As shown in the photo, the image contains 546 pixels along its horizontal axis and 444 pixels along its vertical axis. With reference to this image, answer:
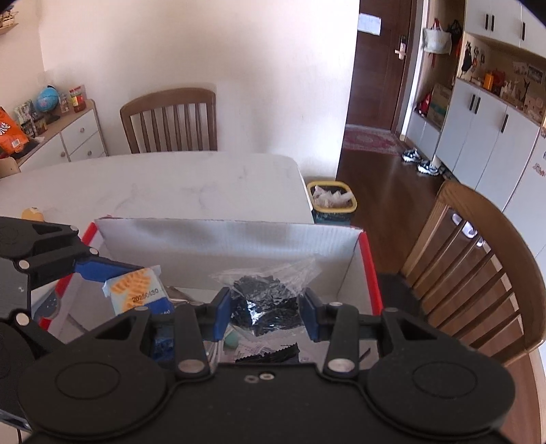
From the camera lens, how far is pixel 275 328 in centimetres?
13.3

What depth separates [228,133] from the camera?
116.2 cm

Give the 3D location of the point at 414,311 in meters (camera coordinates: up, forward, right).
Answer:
(-0.220, 0.603, 0.413)

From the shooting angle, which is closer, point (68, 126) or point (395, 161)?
point (68, 126)

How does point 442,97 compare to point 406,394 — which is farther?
point 442,97

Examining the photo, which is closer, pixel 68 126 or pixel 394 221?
pixel 68 126

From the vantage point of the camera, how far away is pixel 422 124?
82.29 inches

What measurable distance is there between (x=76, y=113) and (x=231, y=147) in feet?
2.845

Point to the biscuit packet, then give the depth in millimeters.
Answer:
[140,290], 155 millimeters

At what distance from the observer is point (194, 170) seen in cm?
49.2

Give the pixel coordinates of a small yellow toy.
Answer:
(32,213)

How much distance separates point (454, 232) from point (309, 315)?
591mm

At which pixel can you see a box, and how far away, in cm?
(239, 243), 24.0 cm

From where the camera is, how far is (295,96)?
3.373 ft

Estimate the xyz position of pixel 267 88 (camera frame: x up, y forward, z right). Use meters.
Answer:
(0.647, 1.007, 0.003)

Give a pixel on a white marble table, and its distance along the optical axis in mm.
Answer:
[164,181], 467 mm

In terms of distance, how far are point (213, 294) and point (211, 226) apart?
101 millimetres

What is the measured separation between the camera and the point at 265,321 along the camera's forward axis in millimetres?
131

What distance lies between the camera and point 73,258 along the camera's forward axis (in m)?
0.128

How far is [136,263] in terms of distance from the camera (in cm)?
26.8

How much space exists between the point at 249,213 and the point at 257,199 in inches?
1.48

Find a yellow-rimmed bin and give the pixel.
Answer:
(331, 202)
